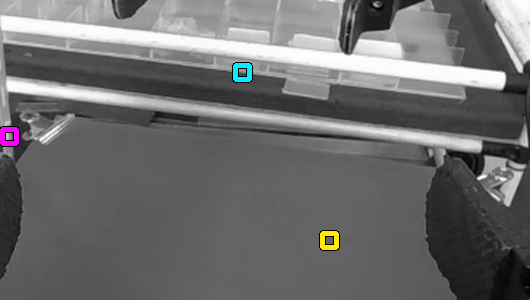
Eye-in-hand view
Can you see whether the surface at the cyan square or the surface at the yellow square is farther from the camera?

The surface at the cyan square

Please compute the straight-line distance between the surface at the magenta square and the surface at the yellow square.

16.4 inches

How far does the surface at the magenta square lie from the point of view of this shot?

30.7 inches

